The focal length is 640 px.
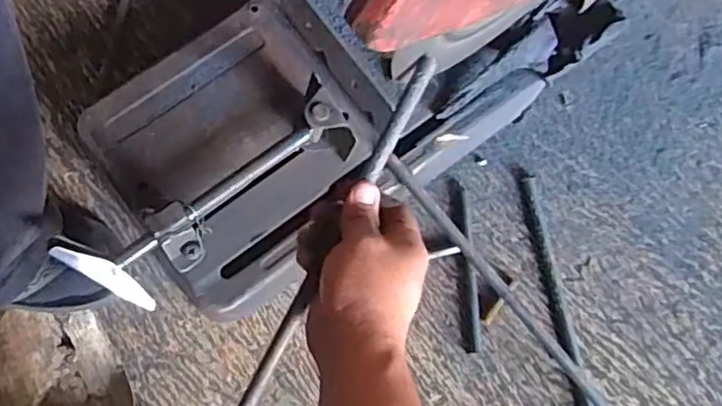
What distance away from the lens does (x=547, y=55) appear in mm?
663

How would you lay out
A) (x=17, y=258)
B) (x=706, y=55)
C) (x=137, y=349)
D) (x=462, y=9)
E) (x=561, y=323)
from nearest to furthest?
1. (x=462, y=9)
2. (x=17, y=258)
3. (x=137, y=349)
4. (x=561, y=323)
5. (x=706, y=55)

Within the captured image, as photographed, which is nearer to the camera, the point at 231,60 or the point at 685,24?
the point at 231,60

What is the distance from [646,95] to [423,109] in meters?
0.29

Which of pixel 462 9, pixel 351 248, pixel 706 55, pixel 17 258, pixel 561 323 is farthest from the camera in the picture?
pixel 706 55

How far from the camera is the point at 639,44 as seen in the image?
32.25 inches

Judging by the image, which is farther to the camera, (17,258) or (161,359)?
(161,359)

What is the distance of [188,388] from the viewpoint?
630 mm

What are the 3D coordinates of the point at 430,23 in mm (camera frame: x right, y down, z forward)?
(31, -83, 314)

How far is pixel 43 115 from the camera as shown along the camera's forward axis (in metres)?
0.67

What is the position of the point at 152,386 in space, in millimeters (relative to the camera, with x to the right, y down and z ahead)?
(-213, 188, 623)

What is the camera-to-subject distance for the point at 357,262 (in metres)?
0.39

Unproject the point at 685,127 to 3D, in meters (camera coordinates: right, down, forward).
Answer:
(0.358, -0.082, 0.799)

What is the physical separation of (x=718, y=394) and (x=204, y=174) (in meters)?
0.57

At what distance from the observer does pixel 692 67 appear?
82.0cm

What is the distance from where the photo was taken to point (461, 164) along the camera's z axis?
2.434ft

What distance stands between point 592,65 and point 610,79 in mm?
26

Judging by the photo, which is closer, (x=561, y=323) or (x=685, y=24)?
(x=561, y=323)

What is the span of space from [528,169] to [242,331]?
0.36 metres

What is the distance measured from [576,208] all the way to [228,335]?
404 mm

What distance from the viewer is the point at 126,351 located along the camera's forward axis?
0.63m

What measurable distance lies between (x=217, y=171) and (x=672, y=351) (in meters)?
0.51

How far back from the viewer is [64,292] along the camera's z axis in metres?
0.59
